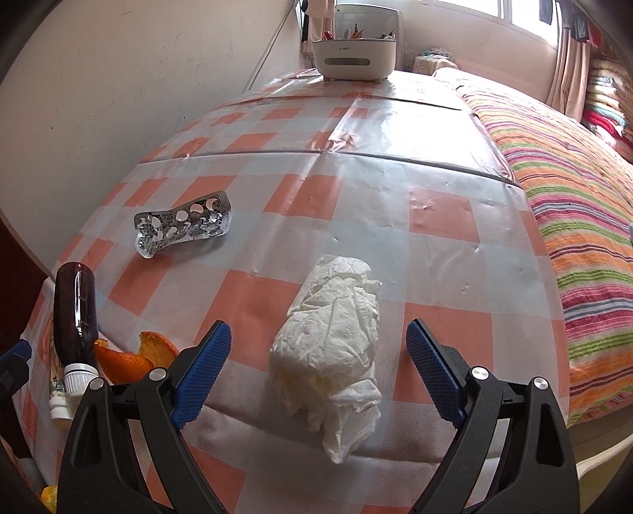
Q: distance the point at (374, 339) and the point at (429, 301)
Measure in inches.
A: 2 inches
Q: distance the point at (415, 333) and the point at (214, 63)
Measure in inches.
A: 37 inches
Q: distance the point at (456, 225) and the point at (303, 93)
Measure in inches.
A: 17 inches
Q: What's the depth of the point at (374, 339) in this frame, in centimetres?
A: 9 centimetres
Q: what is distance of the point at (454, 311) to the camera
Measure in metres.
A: 0.12 metres
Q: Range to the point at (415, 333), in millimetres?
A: 102 millimetres
